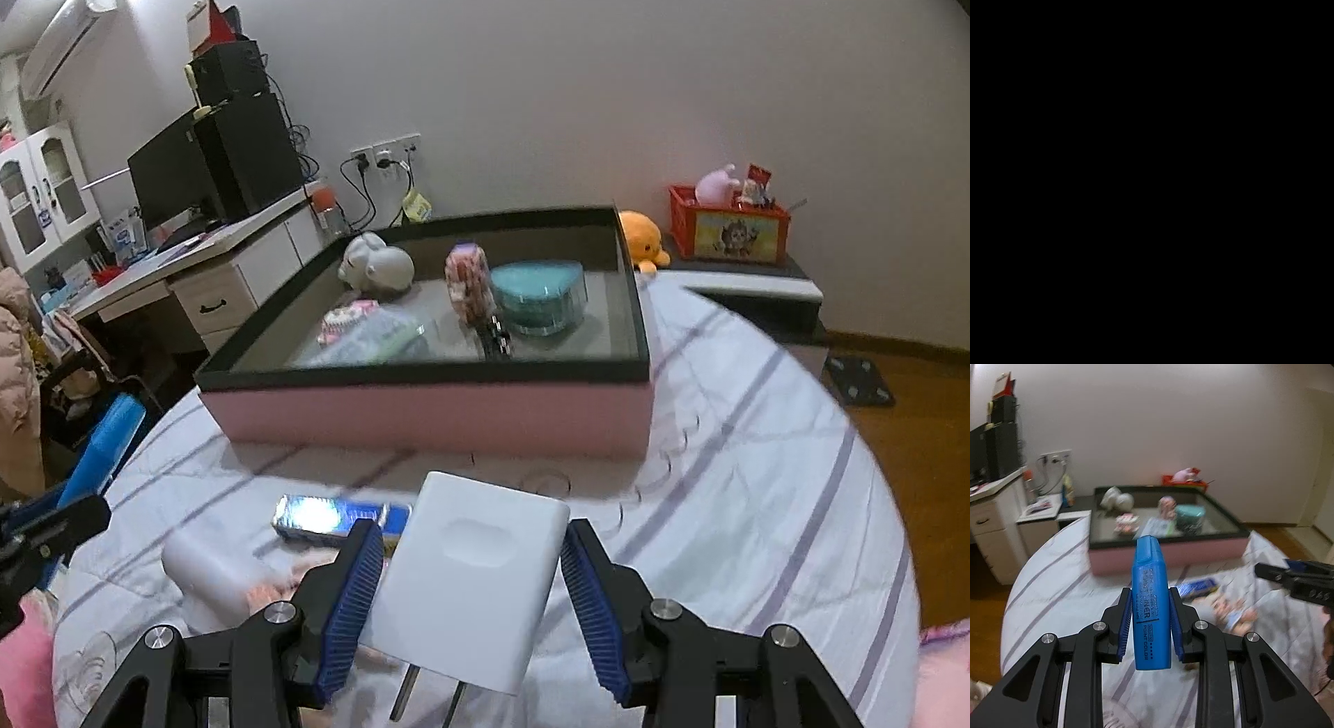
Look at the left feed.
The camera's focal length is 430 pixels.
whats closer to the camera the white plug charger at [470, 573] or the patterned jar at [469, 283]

The white plug charger.

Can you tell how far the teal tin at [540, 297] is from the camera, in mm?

About 270mm.

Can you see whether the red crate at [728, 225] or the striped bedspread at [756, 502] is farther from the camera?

The red crate.

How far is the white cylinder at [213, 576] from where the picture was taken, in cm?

About 14.7cm.

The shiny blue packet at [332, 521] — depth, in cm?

About 20.1cm.

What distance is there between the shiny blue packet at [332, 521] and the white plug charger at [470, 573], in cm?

About 12.8cm.

